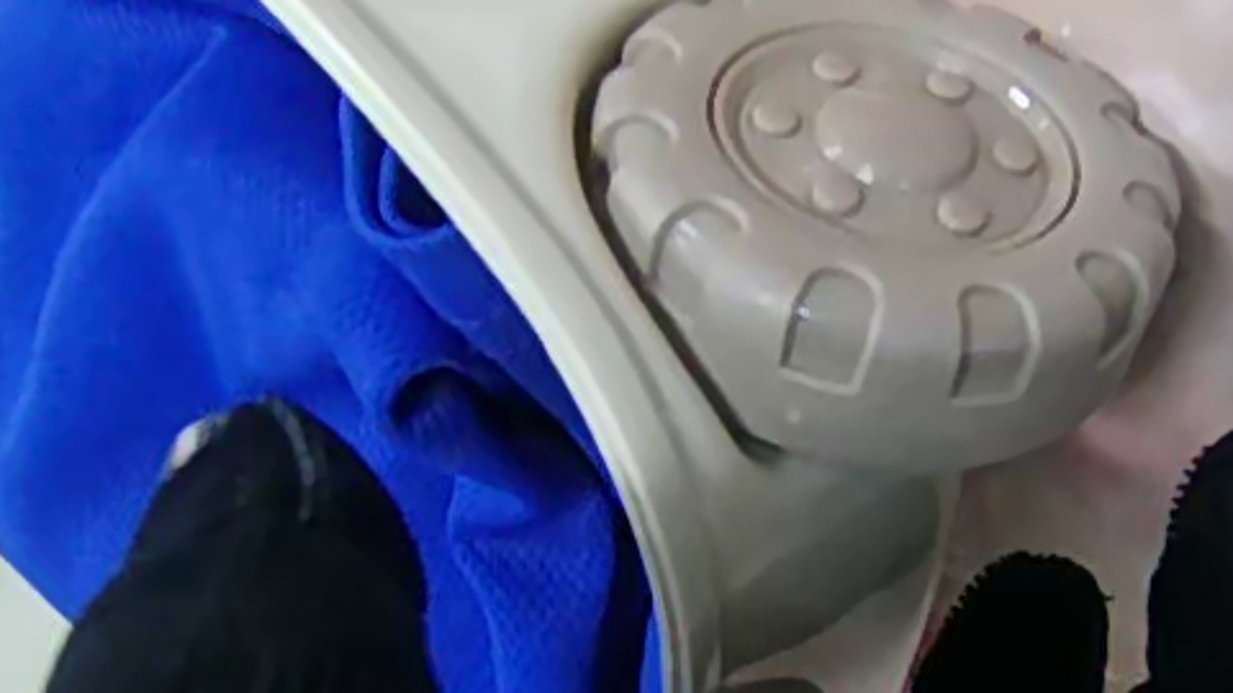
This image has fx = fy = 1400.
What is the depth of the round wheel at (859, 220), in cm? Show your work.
Real size ≈ 5.2 cm
Edge pixels: (591, 176), (1171, 273)
Size in pixels = √((1171 - 591)² + (273 - 176)²) = 588 px
Distance = focal length · real size / size in pixels = 1400 · 5.2 / 588 = 12.4 cm
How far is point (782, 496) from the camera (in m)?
0.12
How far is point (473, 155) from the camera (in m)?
0.12
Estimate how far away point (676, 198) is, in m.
0.12
